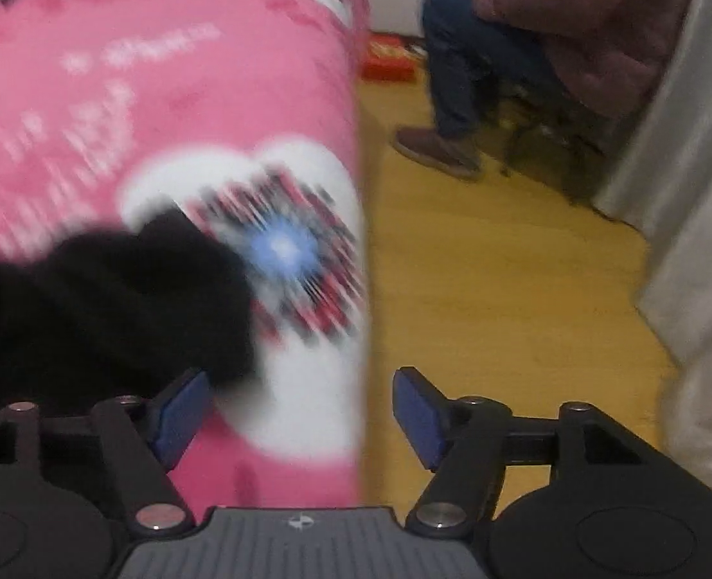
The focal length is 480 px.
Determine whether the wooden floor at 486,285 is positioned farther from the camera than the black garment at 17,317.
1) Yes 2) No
1
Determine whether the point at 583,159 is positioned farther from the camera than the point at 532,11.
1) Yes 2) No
1
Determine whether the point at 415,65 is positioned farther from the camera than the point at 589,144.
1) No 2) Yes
2
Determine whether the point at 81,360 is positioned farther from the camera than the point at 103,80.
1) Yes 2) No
2
